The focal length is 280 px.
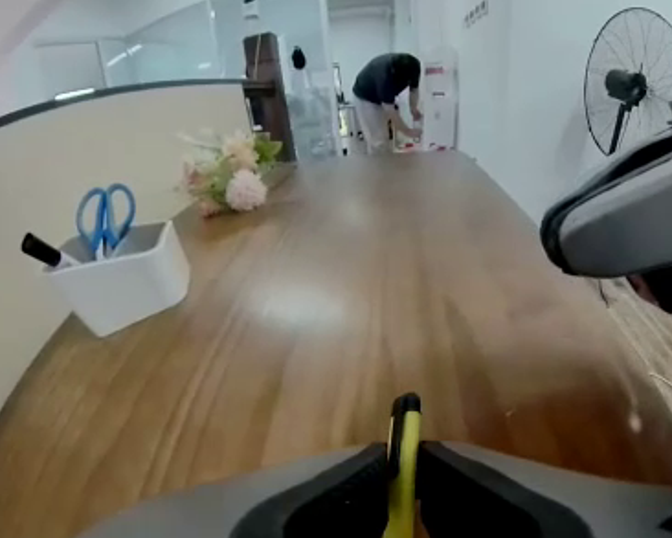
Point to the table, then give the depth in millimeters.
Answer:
[366,300], 224 millimeters

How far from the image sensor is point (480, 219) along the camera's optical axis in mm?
316

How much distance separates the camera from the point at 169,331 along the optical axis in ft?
0.784

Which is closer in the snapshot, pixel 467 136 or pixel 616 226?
pixel 616 226

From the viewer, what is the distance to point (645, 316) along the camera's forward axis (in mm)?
782

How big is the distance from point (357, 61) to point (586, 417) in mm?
3907

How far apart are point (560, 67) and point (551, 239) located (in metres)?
1.767

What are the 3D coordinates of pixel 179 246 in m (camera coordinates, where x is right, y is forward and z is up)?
(-0.179, 0.311, 0.028)

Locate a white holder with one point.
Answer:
(122, 281)

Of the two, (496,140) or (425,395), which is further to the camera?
(496,140)

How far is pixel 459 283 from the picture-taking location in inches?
8.68

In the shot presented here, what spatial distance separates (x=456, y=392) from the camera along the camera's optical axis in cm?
14.0

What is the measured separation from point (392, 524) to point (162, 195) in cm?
64.2

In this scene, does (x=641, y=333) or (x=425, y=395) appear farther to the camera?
(x=641, y=333)

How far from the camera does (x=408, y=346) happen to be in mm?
176

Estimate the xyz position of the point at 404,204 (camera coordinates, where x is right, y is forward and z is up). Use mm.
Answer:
(96, 387, 94)

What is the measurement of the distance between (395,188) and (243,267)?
0.913 ft

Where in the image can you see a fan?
[634, 68]

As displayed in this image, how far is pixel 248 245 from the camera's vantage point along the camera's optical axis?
0.355 meters

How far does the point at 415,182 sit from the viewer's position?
0.469m
